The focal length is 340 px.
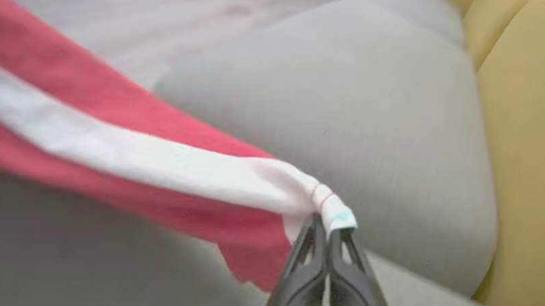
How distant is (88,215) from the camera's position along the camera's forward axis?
244 mm

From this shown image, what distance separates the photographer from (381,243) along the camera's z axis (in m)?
0.42

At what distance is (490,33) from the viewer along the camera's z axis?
3.937 feet

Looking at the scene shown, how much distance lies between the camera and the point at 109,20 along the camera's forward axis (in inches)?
53.96

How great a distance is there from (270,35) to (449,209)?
1.529 ft

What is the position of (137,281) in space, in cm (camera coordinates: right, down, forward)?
(-8.3, 7.9, 21.2)

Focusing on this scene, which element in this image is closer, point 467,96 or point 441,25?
point 467,96

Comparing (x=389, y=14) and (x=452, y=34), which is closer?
(x=389, y=14)

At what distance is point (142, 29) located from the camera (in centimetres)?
138.8

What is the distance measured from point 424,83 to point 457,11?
177.8 cm

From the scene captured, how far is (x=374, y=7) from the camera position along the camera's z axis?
1.16m

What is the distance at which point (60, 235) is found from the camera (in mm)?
226

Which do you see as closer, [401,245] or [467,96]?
[401,245]

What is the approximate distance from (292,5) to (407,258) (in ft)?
6.98

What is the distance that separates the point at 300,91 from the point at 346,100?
0.251 feet

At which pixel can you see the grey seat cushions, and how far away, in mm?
(377, 107), 543 mm

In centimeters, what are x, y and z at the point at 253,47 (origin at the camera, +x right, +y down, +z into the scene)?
(-2.9, -18.0, 61.5)

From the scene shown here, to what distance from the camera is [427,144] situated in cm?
51.3
